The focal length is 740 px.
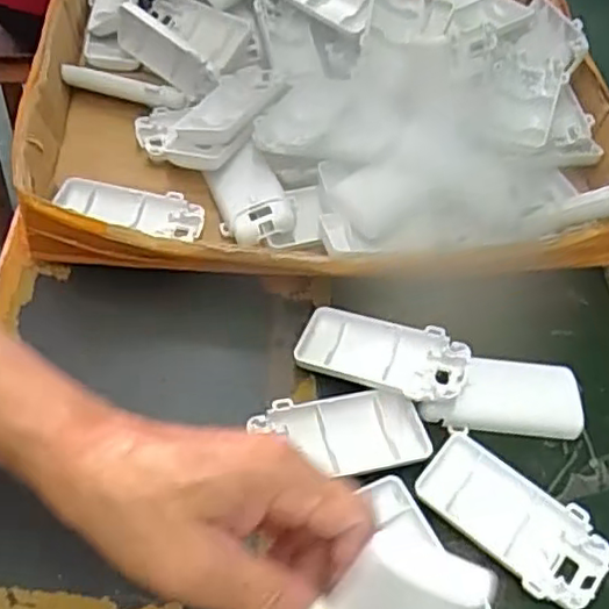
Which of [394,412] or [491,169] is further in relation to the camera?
[491,169]

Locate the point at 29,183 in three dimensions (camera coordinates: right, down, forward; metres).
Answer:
(-0.163, -0.072, 0.429)

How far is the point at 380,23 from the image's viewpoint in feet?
1.752

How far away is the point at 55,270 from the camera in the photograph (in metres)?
0.457

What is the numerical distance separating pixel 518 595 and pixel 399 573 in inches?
5.72

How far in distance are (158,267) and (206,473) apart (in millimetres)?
212

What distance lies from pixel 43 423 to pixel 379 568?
0.134m

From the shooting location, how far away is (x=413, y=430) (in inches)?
16.18

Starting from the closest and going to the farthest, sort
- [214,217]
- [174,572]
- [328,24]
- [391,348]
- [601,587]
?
[174,572] < [601,587] < [391,348] < [214,217] < [328,24]

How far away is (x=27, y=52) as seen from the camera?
897 millimetres

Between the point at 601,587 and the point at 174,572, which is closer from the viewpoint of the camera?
the point at 174,572

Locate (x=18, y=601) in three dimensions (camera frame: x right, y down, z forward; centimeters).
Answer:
(-13.3, 13.7, 34.7)

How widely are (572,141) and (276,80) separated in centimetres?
21.8

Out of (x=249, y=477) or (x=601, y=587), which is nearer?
(x=249, y=477)

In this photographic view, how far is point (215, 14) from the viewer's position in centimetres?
56.8

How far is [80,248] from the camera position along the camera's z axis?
442mm

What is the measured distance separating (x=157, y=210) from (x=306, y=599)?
282 mm

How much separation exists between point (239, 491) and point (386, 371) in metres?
0.175

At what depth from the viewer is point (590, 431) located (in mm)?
435

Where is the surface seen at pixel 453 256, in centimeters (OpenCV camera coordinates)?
(9.2, -3.0, 45.7)

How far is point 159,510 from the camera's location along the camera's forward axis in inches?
10.42

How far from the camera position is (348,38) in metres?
0.566

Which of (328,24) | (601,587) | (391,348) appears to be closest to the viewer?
(601,587)
